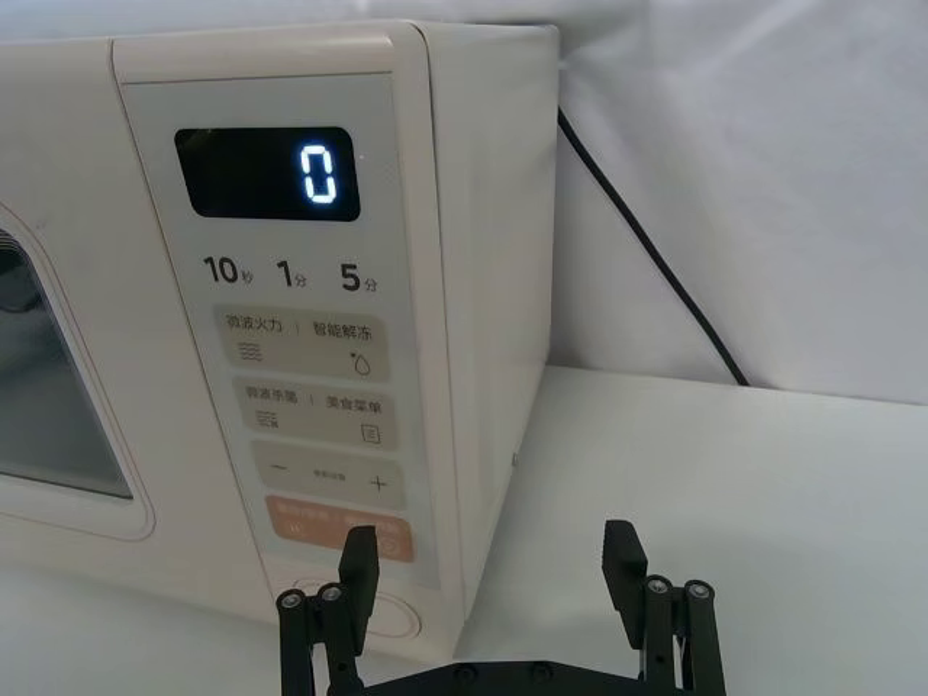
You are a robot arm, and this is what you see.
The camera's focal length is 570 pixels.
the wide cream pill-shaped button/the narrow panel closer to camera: The narrow panel
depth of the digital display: 15.4 cm
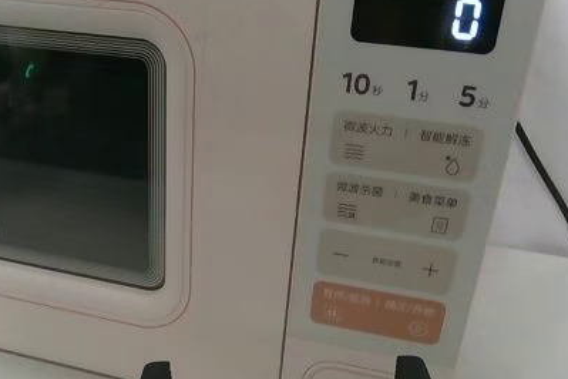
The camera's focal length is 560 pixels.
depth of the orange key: 25.7 cm
